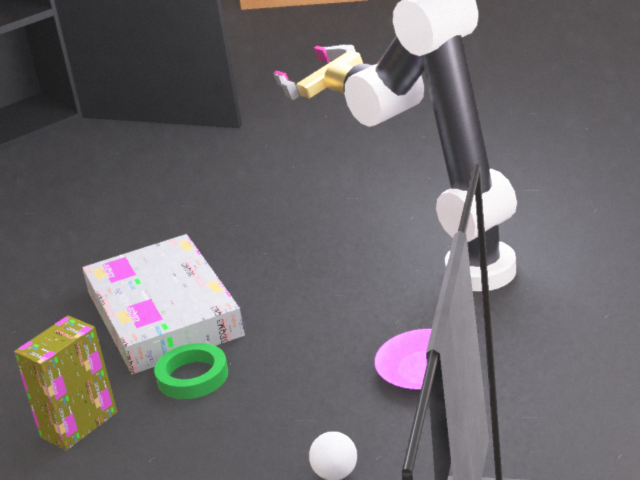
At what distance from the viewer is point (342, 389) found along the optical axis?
1876mm

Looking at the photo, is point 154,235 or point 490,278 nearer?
point 490,278

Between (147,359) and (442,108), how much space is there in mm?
600

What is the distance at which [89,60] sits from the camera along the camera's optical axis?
275.2cm

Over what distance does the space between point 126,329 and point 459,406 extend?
35.12 inches

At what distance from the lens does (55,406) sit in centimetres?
179.5

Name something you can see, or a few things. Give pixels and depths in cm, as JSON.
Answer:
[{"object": "ball", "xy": [333, 456], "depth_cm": 166.9}]

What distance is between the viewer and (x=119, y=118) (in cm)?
280.5

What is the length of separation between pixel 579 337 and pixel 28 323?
2.999 ft

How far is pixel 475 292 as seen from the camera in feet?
6.728

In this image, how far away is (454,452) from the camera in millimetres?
1188

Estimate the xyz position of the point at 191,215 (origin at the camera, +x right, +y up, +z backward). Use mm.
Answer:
(-243, 46, -2394)

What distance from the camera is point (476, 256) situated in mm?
2040

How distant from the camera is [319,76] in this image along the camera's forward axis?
84.70 inches

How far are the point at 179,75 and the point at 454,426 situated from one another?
5.377 ft

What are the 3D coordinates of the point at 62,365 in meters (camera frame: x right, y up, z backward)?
(-0.363, -0.177, -1.787)

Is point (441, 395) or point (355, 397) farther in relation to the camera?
point (355, 397)

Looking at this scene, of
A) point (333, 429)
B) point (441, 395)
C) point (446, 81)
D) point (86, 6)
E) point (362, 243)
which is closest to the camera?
point (441, 395)
